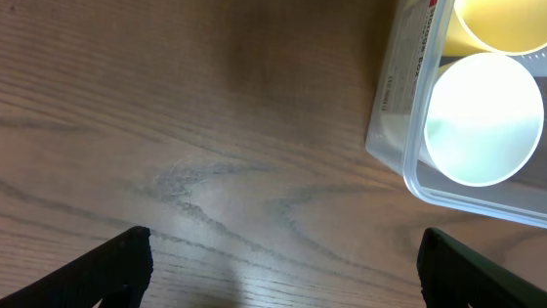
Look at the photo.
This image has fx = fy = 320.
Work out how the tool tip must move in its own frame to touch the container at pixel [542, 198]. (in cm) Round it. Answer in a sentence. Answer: The hand-frame displacement from the fingertips to the container at pixel [542, 198] is 25 cm right, 11 cm down and 17 cm forward.
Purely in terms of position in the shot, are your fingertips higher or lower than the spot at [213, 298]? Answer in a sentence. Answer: In the shot, the fingertips appear higher than the spot at [213, 298].
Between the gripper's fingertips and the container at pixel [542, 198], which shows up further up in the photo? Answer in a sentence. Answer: In the photo, the container at pixel [542, 198] appears further up.
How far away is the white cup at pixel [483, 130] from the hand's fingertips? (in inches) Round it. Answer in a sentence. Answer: The gap between the jaw tips and the white cup at pixel [483, 130] is about 6 in.
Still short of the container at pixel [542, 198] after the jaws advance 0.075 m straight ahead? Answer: yes
